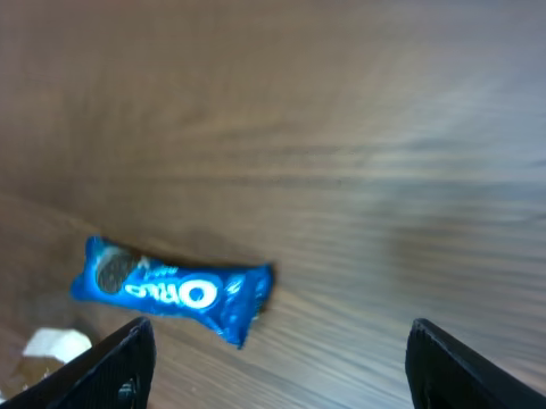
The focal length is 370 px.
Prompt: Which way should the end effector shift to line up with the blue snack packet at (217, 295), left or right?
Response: left

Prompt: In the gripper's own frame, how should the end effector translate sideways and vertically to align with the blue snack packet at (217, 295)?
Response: left: 4.5 cm, down: 10.0 cm

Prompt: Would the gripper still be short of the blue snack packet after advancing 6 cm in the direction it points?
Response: yes

